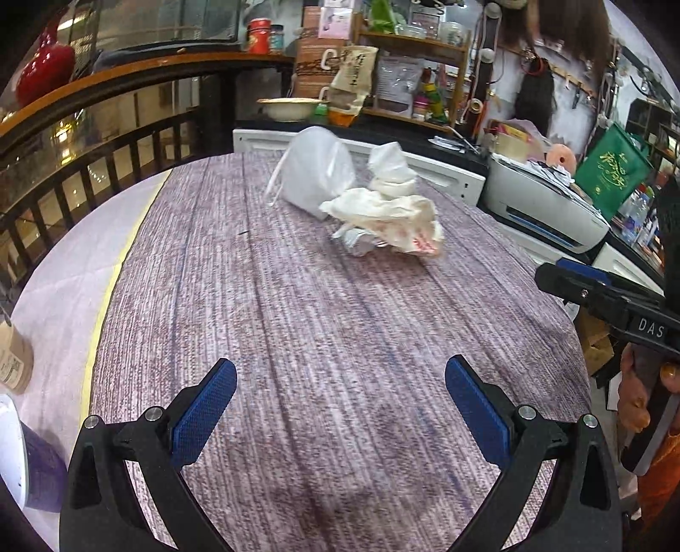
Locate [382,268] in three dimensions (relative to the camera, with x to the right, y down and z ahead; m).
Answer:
(0.041, -0.016, 0.256)

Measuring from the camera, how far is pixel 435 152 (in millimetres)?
578

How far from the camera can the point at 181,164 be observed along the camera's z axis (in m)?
1.089

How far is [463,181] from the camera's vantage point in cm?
58.2

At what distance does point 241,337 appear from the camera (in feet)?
0.600

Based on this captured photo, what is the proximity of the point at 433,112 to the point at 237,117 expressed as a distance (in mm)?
976

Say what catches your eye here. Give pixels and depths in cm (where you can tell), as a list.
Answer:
- dark railing [85,170]
- white plastic bag [317,170]: 24.3 cm
- printer [548,208]: 49.6 cm
- purple-grey tablecloth [298,340]: 18.8 cm

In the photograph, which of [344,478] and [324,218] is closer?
[344,478]

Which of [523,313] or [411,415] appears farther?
[523,313]

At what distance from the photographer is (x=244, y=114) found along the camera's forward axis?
106.5 cm

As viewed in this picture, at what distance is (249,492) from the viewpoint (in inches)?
4.17

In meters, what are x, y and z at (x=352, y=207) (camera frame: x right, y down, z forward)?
(0.011, -0.069, 0.225)

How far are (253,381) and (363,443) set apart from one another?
0.269 ft

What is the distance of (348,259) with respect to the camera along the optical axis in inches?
10.25

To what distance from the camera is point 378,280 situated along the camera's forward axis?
0.244 m

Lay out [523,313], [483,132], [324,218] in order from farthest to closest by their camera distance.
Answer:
[483,132] > [324,218] > [523,313]

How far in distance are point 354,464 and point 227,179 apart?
438 millimetres

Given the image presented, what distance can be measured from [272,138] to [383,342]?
2.407 feet
